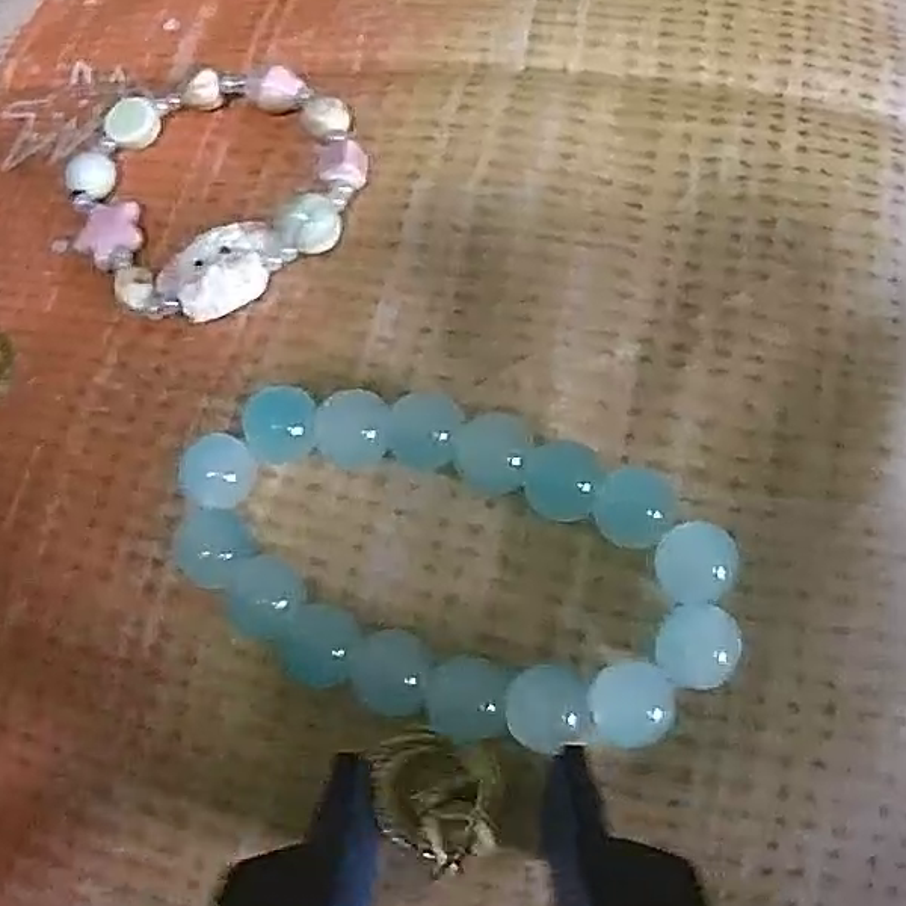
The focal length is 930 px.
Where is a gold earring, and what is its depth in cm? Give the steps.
Location: (435, 795)
Endpoints: (430, 730), (450, 872)
Apparent size = sqrt((450 - 430)^2 + (872 - 730)^2) = 143 px
Physical size: about 1.9 cm
Depth = focal length * physical size / apparent size = 930 * 1.9 / 143 = 12.4 cm
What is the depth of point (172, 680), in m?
0.131
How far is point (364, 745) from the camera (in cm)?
12.4
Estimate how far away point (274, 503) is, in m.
0.136
